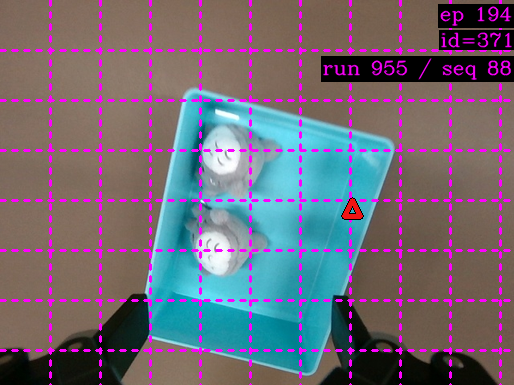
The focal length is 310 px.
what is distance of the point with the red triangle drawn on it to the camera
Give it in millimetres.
413 mm
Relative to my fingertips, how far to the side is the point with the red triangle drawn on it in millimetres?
Right 134 mm
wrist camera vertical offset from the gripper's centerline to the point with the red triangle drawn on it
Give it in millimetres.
Up 23 mm
